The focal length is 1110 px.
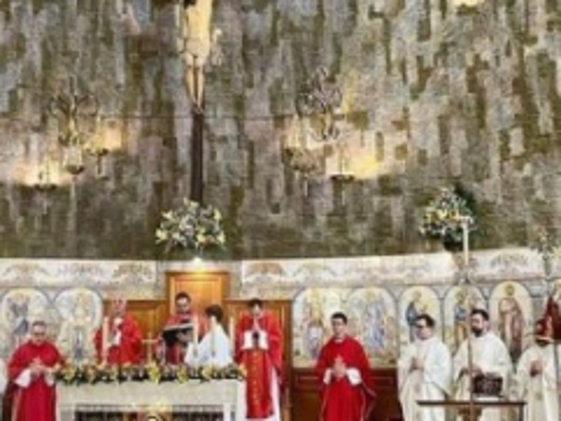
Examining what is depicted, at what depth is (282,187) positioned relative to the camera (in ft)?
59.9

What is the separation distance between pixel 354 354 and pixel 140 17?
6.75m

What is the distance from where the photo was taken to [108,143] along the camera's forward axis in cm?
1835

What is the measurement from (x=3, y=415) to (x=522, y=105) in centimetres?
897

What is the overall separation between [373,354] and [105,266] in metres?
4.48

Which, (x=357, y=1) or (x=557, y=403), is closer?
(x=557, y=403)

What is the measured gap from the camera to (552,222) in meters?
16.1

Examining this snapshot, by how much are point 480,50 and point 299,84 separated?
3.06 meters

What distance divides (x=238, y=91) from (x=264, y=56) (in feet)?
2.37

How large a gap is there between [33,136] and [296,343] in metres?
5.41

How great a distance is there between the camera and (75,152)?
17615mm

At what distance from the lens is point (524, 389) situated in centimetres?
1543

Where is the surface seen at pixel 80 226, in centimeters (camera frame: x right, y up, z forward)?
(-329, -27, 1815)

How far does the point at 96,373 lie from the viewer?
12.6 metres

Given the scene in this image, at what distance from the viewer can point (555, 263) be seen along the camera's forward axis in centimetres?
1602

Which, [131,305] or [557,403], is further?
[131,305]

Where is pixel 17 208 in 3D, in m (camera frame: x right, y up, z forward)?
(-4.25, 0.03, 17.79)

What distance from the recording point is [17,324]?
17.4 m

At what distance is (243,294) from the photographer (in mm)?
18042

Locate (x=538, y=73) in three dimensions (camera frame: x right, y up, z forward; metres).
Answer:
(3.73, 2.00, 16.37)
